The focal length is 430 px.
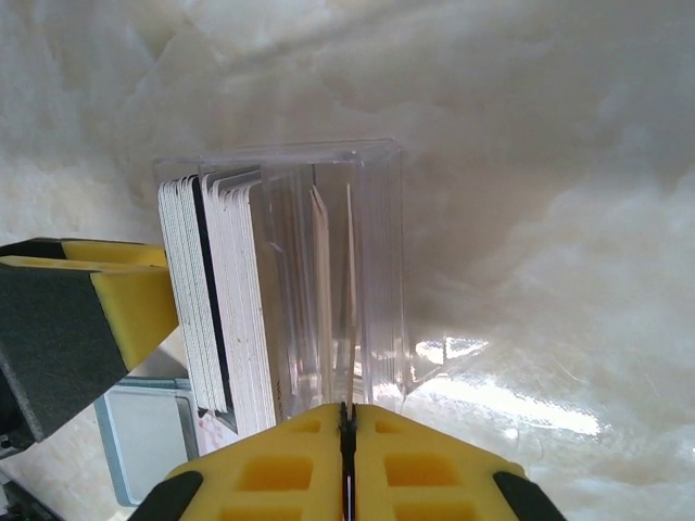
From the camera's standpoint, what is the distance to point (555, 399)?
0.15 metres

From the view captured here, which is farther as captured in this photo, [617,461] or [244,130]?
[244,130]

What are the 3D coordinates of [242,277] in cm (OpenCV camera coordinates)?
(-2.9, 0.3, 11.8)

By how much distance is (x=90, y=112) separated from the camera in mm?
246

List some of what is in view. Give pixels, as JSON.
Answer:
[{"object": "clear case", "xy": [375, 206]}]

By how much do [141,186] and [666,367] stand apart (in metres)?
0.25

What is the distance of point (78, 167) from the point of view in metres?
0.27

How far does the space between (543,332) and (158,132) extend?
0.662 feet

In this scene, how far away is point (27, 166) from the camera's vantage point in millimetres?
305

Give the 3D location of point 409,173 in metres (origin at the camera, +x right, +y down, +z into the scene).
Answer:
(0.022, -0.033, 0.152)

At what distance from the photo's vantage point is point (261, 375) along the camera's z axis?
0.12 m

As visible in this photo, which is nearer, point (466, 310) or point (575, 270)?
point (575, 270)

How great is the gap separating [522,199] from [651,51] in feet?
0.16

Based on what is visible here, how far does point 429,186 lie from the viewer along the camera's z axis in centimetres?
14.9

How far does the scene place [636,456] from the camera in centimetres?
13.6

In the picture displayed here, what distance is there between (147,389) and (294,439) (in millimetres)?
225

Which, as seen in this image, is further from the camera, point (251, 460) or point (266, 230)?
point (266, 230)

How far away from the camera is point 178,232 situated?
136 millimetres
